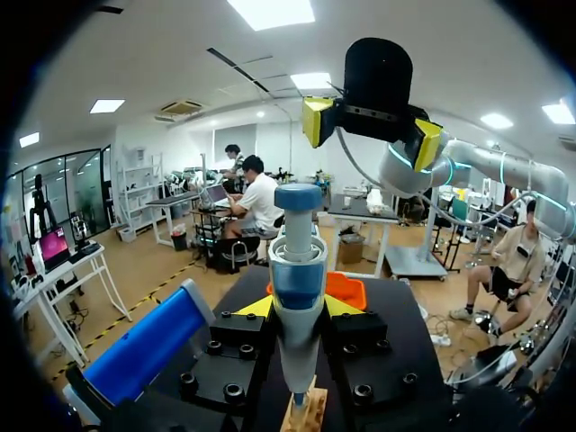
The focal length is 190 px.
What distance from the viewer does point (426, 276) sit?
1922mm

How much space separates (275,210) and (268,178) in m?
0.353

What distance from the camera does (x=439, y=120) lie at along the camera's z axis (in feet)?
9.344

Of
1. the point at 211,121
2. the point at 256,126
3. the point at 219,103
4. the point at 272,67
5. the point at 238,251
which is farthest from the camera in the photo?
the point at 256,126

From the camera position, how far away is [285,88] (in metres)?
2.817

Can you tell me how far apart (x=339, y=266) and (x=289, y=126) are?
432.4 centimetres

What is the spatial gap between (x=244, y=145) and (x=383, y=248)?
5228 millimetres

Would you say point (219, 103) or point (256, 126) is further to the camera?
point (256, 126)

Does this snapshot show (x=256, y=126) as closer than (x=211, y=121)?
No

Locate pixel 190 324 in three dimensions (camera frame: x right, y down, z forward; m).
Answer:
(-0.162, 0.153, 0.230)

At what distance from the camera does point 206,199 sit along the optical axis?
2207 millimetres

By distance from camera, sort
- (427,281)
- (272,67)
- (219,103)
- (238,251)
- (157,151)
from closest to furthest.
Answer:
(238,251), (427,281), (272,67), (219,103), (157,151)

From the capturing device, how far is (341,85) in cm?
256.8

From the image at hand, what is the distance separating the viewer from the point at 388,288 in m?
0.655

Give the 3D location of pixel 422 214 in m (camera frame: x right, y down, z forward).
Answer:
(2.920, -0.229, 3.730)

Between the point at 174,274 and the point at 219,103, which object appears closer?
the point at 174,274

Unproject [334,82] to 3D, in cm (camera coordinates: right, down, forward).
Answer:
(62.2, -232.7, 244.7)

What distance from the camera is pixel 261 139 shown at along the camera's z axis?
17.312 ft

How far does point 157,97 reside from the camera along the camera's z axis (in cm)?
209.4

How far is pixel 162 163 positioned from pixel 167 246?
2.386 meters

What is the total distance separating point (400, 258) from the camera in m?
2.213

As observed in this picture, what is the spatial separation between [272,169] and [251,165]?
11.947 ft

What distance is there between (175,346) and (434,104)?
4.310 metres
